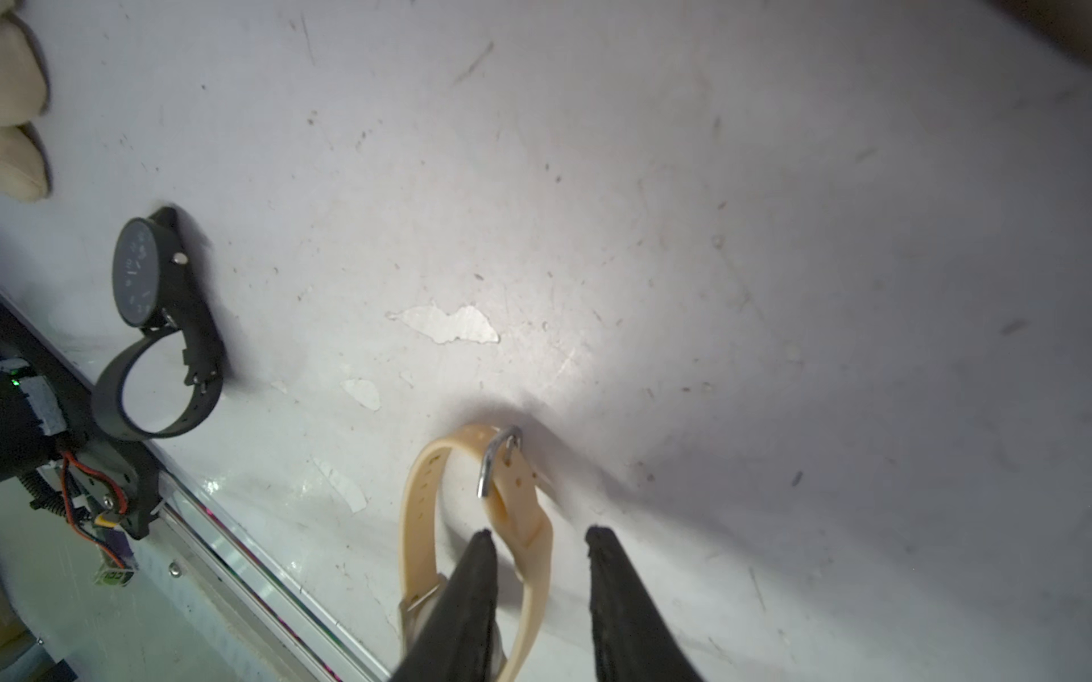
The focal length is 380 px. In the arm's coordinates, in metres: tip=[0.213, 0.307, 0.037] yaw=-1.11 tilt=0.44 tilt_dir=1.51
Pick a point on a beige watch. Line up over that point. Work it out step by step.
Beige watch: pixel (416, 515)
Going straight down, the gripper lands at: (569, 495)
Gap right in the picture ~ -0.050 m
Gap up in the picture ~ -0.014 m
Picture right, in the arm's axes = (cos(yaw), sin(yaw)) = (cos(-1.11), sin(-1.11)) = (0.445, -0.896)
Picture up, in the arm's axes = (-sin(yaw), cos(yaw)) = (0.896, 0.445)
Move = gap right * picture right + gap up * picture up = -0.050 * (0.445, -0.896) + (-0.014) * (0.896, 0.445) = (-0.035, 0.039) m
New position = tip + move = (0.213, 0.307) + (-0.035, 0.039) = (0.178, 0.346) m
Length of the move = sqrt((-0.035)**2 + 0.039**2) = 0.052 m
Lined up before the move (within 0.02 m)? 0.052 >= 0.02, so no
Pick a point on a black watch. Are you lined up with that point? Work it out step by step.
Black watch: pixel (139, 280)
Going straight down, the gripper lands at: (569, 495)
Gap right in the picture ~ -0.169 m
Gap up in the picture ~ 0.054 m
Picture right, in the arm's axes = (cos(yaw), sin(yaw)) = (cos(-1.11), sin(-1.11)) = (0.445, -0.896)
Picture up, in the arm's axes = (-sin(yaw), cos(yaw)) = (0.896, 0.445)
Move = gap right * picture right + gap up * picture up = -0.169 * (0.445, -0.896) + 0.054 * (0.896, 0.445) = (-0.027, 0.175) m
New position = tip + move = (0.213, 0.307) + (-0.027, 0.175) = (0.186, 0.482) m
Length of the move = sqrt((-0.027)**2 + 0.175**2) = 0.177 m
Lined up (within 0.02 m)? 0.177 >= 0.02, so no
